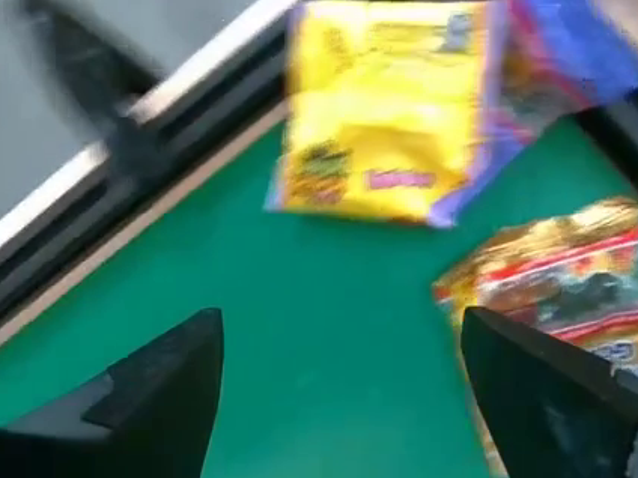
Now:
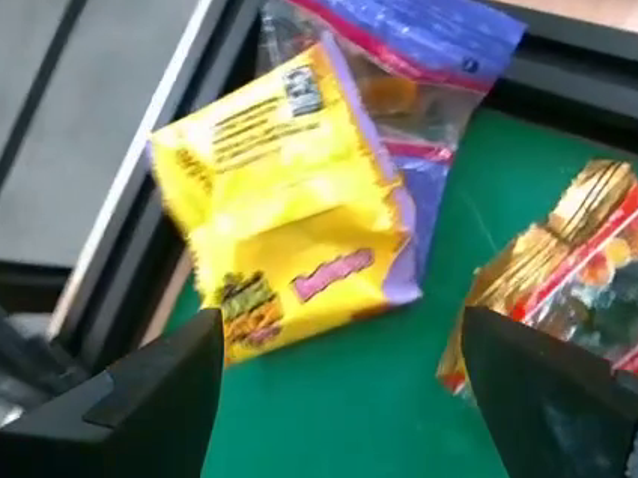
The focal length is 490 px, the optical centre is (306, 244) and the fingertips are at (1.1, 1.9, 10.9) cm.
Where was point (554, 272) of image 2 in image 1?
[553, 255]
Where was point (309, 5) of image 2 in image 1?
out of view
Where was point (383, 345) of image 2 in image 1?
[404, 247]
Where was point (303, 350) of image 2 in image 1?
[342, 224]
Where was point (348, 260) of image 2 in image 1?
[416, 176]
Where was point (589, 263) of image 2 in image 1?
[579, 260]
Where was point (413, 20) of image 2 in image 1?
[571, 28]
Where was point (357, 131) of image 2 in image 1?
[478, 86]
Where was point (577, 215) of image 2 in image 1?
[590, 226]
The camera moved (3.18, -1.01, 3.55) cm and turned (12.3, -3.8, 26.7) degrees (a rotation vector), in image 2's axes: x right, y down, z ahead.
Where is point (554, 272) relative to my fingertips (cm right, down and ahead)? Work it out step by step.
In image 1: (553, 255)
Lens distortion: small
Corrected for the turn = (553, 255) rotated by (-12.3, 3.8, -26.7) degrees = (597, 235)
Disparity in x = 597 - 554 = 43 px
Pixels from centre = 597 - 306 = 291 px
Depth = (focal length * move right - pixels from centre * move ahead) / disparity = (490 * 3.18 - 291 * 3.55) / 43 = (1558.2 - 1033.05) / 43 = 525.15 / 43 = 12.2 cm
Right of the camera = (x - centre x) * depth / focal length = (554 - 306) * 12.2 / 490 = 6.2 cm
Down from the camera = (y - centre y) * depth / focal length = (272 - 244) * 12.2 / 490 = 0.7 cm
Offset = (right, down, depth) - fingertips = (6.2, 0.7, 12.2) - (1.1, 1.9, 10.9) = (5.1, -1.2, 1.3) cm
If I closed now, would that point be between the fingertips? no
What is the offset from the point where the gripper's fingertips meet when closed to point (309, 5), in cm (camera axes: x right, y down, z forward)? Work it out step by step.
In image 1: out of view, so can't triangulate
Depth ~ 13.2 cm
Right of the camera = (x - centre x) * depth / focal length = (309 - 306) * 13.2 / 490 = 0.1 cm
Down from the camera = (y - centre y) * depth / focal length = (5 - 244) * 13.2 / 490 = -6.4 cm
Offset = (right, down, depth) - fingertips = (0.1, -6.4, 13.2) - (1.1, 1.9, 10.9) = (-1.0, -8.3, 2.3) cm
If I closed now, would that point be between the fingertips? no
